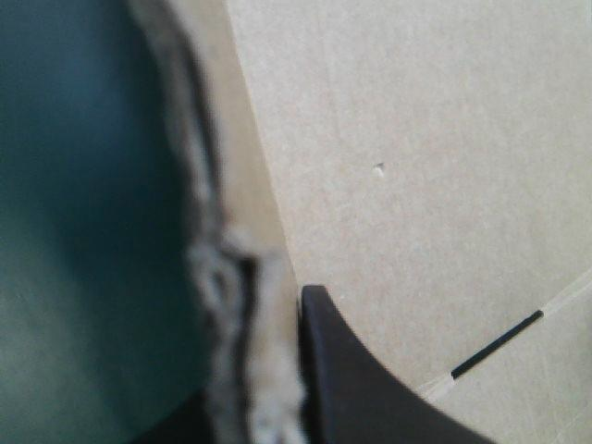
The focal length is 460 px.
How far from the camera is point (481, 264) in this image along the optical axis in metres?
0.21

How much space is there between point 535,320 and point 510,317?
0.01m

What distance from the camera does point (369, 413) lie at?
0.07 metres

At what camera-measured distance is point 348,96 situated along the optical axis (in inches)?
7.11

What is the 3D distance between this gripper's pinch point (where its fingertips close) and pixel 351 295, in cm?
7.4

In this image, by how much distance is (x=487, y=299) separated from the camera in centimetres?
21.0

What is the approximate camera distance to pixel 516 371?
218 mm

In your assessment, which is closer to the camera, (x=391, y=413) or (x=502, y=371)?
(x=391, y=413)

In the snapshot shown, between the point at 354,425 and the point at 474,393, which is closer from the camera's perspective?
the point at 354,425

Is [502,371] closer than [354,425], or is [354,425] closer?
[354,425]

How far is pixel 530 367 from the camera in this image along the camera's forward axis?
220 mm

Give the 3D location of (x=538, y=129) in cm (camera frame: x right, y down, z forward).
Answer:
(11.2, -3.1, 20.9)

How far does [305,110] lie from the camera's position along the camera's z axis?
0.18 m

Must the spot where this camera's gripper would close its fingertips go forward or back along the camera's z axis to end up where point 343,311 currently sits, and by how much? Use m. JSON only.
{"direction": "forward", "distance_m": 0.070}

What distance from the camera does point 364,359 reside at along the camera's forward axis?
81 mm

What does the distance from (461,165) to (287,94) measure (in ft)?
0.27

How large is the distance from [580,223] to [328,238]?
0.13 meters

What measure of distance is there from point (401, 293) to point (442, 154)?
0.204 feet

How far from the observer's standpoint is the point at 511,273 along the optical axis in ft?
0.70

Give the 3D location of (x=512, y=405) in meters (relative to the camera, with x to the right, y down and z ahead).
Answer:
(0.104, 0.098, 0.219)

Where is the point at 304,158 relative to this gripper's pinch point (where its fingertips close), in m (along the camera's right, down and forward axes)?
(0.003, -0.047, 0.059)

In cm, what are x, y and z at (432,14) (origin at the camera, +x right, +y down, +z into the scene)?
(5.7, -7.6, 18.9)

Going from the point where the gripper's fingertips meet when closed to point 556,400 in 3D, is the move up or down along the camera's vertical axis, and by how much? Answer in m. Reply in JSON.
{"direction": "down", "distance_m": 0.068}

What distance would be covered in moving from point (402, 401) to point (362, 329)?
0.13 metres

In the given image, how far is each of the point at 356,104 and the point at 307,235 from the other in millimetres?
56
